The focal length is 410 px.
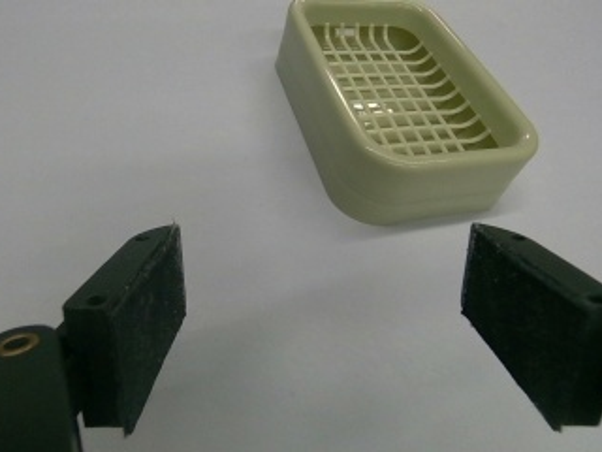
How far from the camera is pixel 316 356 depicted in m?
0.135

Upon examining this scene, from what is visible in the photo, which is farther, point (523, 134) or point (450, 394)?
point (523, 134)

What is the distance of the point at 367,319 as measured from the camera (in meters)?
0.146

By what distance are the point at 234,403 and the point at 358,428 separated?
0.038 meters

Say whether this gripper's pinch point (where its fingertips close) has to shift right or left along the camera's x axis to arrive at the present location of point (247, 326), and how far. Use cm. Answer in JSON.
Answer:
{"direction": "left", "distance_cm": 2.2}

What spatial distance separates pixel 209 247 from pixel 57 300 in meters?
0.053

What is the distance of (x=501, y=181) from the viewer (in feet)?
0.567

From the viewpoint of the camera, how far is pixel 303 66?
186 millimetres

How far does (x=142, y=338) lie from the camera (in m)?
0.073

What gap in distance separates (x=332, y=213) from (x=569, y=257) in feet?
0.346

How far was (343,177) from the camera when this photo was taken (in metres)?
0.164

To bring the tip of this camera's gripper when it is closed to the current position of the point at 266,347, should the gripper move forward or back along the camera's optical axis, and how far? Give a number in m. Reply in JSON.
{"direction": "forward", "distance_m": 0.019}

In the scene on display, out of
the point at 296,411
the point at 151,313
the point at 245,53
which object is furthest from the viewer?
the point at 245,53

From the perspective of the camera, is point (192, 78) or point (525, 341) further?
point (192, 78)

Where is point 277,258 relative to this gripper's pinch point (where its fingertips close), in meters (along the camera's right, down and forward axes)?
(-0.013, 0.005, 0.039)

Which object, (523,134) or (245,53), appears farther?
(245,53)

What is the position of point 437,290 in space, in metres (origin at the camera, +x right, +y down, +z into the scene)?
(0.052, 0.025, 0.158)

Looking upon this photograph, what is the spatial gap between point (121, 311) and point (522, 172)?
203 mm

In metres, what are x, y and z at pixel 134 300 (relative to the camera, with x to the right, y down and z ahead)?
(-0.029, 0.013, 0.070)

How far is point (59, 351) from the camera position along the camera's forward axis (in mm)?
59

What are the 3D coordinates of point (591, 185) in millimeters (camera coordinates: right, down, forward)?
(147, -20, 212)

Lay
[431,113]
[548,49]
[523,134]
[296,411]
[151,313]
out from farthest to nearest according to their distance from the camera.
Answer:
[548,49], [431,113], [523,134], [296,411], [151,313]

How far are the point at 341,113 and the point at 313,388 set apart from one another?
0.100 metres

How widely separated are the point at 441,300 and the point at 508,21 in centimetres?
25.1

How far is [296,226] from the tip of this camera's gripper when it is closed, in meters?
0.050

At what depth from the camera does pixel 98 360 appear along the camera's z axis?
0.210ft

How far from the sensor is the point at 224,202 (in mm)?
163
